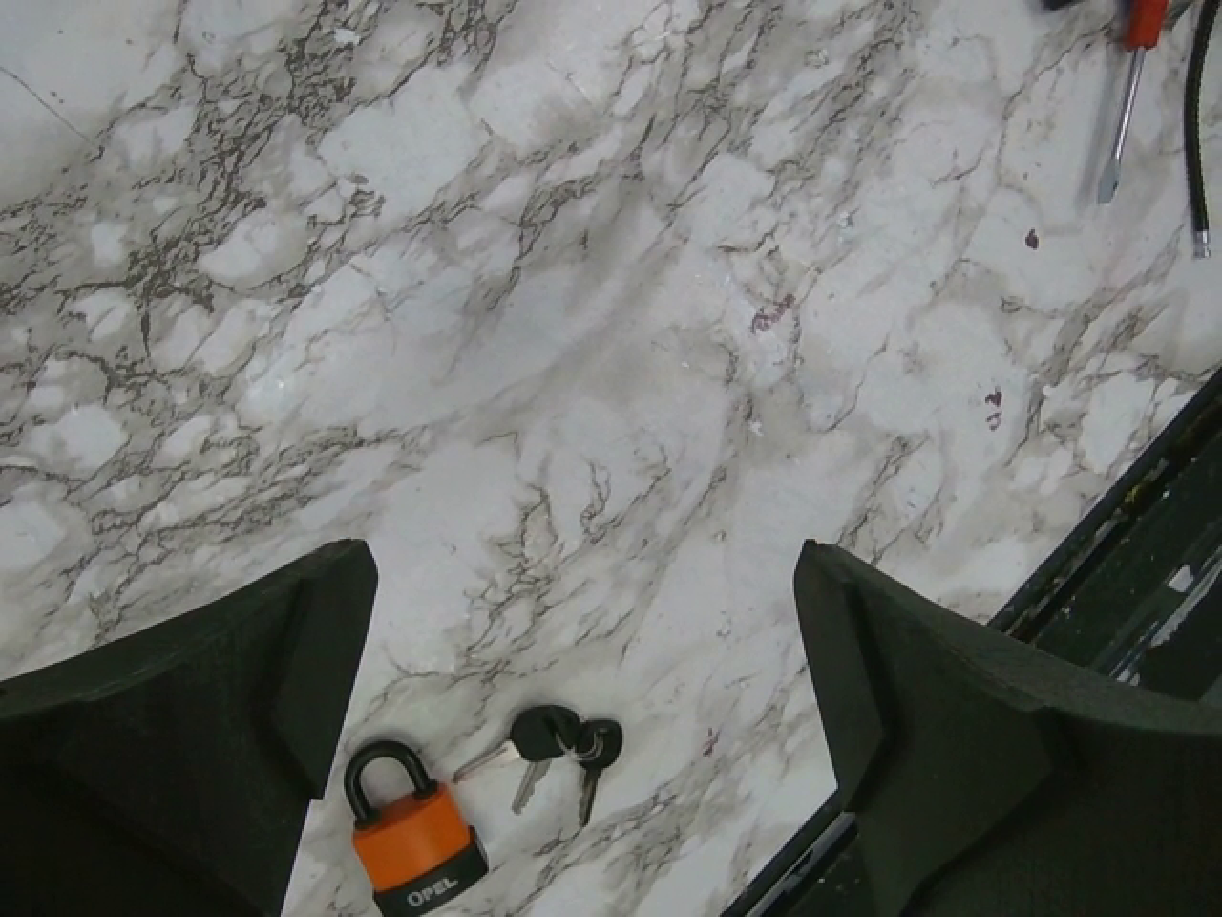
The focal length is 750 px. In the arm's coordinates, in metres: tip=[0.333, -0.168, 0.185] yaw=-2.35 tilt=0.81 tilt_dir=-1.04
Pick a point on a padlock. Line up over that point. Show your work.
Padlock: pixel (417, 849)
Going straight down, the gripper lands at: (493, 473)
Offset right in the picture ≈ -0.036 m
Offset up in the picture ≈ -0.153 m
Picture right, in the arm's axes = (cos(yaw), sin(yaw)) = (cos(-2.35), sin(-2.35)) = (-0.703, -0.711)
Picture up, in the arm's axes = (-sin(yaw), cos(yaw)) = (0.711, -0.703)
Move = offset right × picture right + offset up × picture up = -0.036 × (-0.703, -0.711) + (-0.153) × (0.711, -0.703) = (-0.083, 0.133) m
Goal = tip + move = (0.333, -0.168) + (-0.083, 0.133) = (0.250, -0.035) m
Distance to move = √((-0.083)² + 0.133²) = 0.157 m
Lined up to begin with (within 0.02 m)? 0.157 ≥ 0.02, so no
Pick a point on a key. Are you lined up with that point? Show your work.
Key: pixel (600, 744)
Going straight down, the gripper lands at: (493, 473)
Offset right in the picture ≈ 0.046 m
Offset up in the picture ≈ -0.123 m
Picture right, in the arm's axes = (cos(yaw), sin(yaw)) = (cos(-2.35), sin(-2.35)) = (-0.703, -0.711)
Picture up, in the arm's axes = (-sin(yaw), cos(yaw)) = (0.711, -0.703)
Move = offset right × picture right + offset up × picture up = 0.046 × (-0.703, -0.711) + (-0.123) × (0.711, -0.703) = (-0.120, 0.054) m
Goal = tip + move = (0.333, -0.168) + (-0.120, 0.054) = (0.213, -0.114) m
Distance to move = √((-0.120)² + 0.054²) = 0.132 m
Lined up (within 0.02 m)? 0.132 ≥ 0.02, so no
